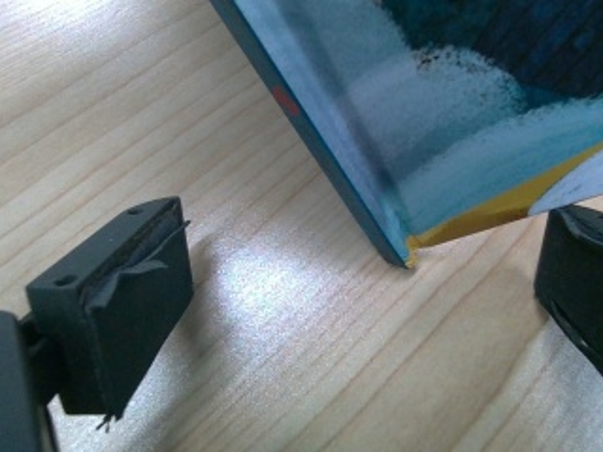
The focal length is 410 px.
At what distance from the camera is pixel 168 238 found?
0.08m

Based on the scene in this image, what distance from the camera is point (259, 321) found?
0.320 ft

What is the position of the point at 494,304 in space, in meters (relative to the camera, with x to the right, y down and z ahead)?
(0.047, 0.019, 0.095)

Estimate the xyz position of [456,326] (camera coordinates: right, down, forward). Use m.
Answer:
(0.037, 0.024, 0.094)

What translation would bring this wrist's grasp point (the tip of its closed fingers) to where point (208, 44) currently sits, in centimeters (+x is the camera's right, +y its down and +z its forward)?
(-4.9, -6.0, 2.2)

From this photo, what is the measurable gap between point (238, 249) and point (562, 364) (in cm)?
8.2

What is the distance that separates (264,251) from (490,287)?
5.7 centimetres

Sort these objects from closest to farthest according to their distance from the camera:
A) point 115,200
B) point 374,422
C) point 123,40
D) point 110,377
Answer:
point 110,377
point 374,422
point 115,200
point 123,40

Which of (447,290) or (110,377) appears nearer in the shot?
(110,377)

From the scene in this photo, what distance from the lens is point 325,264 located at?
0.10 meters

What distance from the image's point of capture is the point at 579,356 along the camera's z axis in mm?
89

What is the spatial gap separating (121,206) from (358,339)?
7.0 cm

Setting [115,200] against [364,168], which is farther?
[115,200]

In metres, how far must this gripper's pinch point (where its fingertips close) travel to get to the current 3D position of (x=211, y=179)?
0.05

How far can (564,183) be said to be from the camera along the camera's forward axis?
7.7 centimetres

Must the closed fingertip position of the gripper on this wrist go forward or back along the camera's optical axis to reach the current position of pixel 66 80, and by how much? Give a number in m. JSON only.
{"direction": "forward", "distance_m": 0.019}

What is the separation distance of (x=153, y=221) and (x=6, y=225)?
0.182 feet

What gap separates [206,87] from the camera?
126 millimetres

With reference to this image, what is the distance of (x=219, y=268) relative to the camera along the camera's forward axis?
0.339 feet

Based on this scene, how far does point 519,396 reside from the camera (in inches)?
3.41

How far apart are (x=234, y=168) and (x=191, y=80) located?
3.5cm

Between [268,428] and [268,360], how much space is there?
0.01 m

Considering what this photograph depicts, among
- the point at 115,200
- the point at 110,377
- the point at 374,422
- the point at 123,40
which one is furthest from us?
the point at 123,40

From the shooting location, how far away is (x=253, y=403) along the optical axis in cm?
9.1

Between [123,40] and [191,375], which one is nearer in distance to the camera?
[191,375]

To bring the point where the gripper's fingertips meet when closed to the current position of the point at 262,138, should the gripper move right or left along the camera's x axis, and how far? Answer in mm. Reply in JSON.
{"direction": "left", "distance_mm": 30}

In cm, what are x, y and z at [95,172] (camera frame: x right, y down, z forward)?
(-5.6, -1.5, 11.6)
